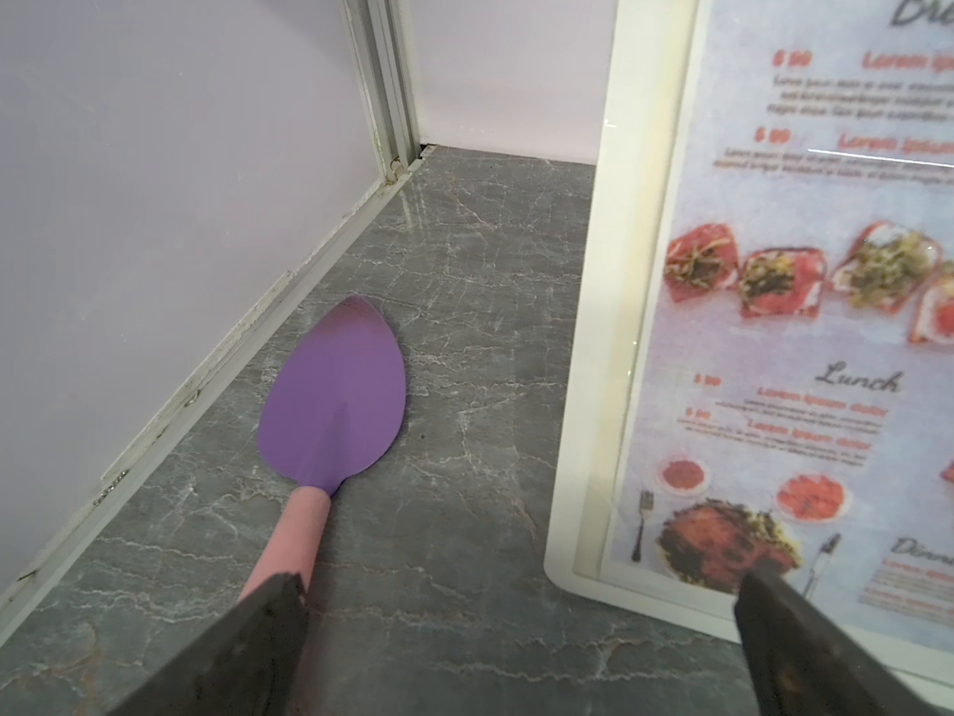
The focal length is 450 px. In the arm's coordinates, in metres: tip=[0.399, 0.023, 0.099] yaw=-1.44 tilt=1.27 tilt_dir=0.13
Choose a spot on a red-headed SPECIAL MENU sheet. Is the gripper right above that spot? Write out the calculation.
Red-headed SPECIAL MENU sheet: at (903, 297)
Going straight down, the gripper lands at: (514, 691)
Gap right in the picture ≈ 0.086 m
Gap up in the picture ≈ 0.043 m
Picture right, in the arm's axes = (cos(yaw), sin(yaw)) = (cos(-1.44), sin(-1.44)) = (0.130, -0.991)
Picture up, in the arm's axes = (-sin(yaw), cos(yaw)) = (0.991, 0.130)
Move = gap right * picture right + gap up * picture up = 0.086 * (0.130, -0.991) + 0.043 * (0.991, 0.130) = (0.054, -0.080) m
Goal = tip + move = (0.399, 0.023) + (0.054, -0.080) = (0.453, -0.057) m
Distance to move = sqrt(0.054^2 + (-0.080)^2) = 0.097 m
Lined up (within 0.02 m)? 0.097 >= 0.02, so no
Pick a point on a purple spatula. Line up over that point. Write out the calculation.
Purple spatula: at (335, 401)
Going straight down, the gripper lands at: (514, 691)
Gap right in the picture ≈ -0.091 m
Gap up in the picture ≈ 0.115 m
Picture right, in the arm's axes = (cos(yaw), sin(yaw)) = (cos(-1.44), sin(-1.44)) = (0.130, -0.991)
Picture up, in the arm's axes = (-sin(yaw), cos(yaw)) = (0.991, 0.130)
Move = gap right * picture right + gap up * picture up = -0.091 * (0.130, -0.991) + 0.115 * (0.991, 0.130) = (0.102, 0.105) m
Goal = tip + move = (0.399, 0.023) + (0.102, 0.105) = (0.501, 0.128) m
Distance to move = sqrt(0.102^2 + 0.105^2) = 0.146 m
Already lined up (within 0.02 m)? 0.146 >= 0.02, so no
